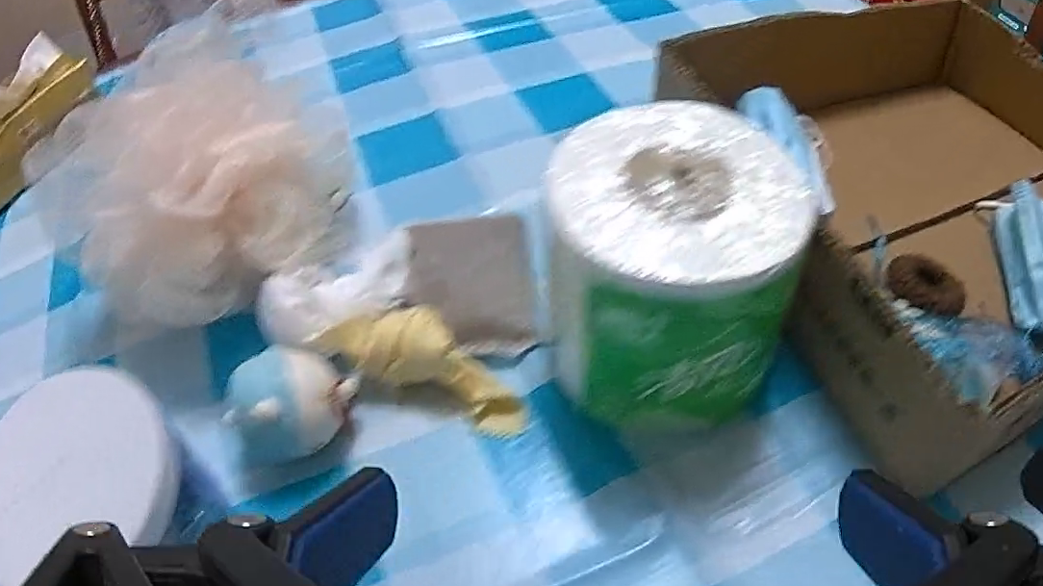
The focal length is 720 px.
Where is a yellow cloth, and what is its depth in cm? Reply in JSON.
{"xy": [425, 354], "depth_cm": 29.2}
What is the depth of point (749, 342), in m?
0.260
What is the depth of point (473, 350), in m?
0.315
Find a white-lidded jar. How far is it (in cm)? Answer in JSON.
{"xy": [79, 470], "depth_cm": 19.6}
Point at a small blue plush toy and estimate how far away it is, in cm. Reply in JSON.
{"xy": [286, 397], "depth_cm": 25.8}
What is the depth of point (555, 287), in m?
0.266
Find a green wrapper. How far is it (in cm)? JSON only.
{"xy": [680, 258], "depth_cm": 23.0}
